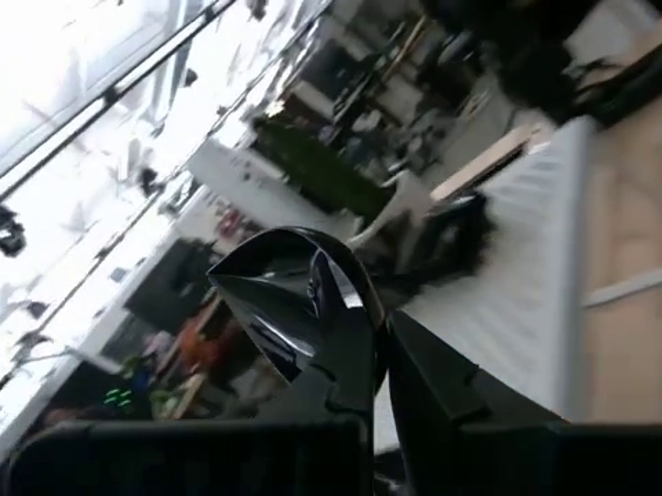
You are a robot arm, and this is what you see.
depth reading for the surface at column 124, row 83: 10.8 ft
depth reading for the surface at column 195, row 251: 11.8 ft
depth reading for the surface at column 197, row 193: 14.3 ft
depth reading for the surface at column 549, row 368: 0.6 ft
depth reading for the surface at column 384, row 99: 14.9 ft
